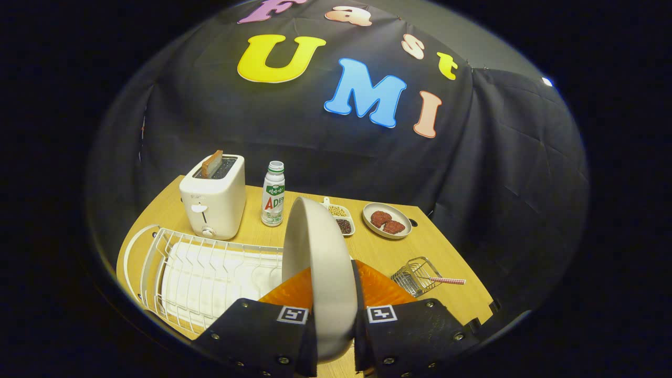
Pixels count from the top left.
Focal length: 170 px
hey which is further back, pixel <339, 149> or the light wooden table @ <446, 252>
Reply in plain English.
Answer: I'd go with pixel <339, 149>.
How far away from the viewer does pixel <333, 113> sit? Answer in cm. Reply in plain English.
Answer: 63.2 centimetres, roughly.
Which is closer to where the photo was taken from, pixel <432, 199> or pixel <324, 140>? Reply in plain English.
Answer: Closer: pixel <324, 140>
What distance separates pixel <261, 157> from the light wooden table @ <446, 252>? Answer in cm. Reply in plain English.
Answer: I get 81.8 centimetres.
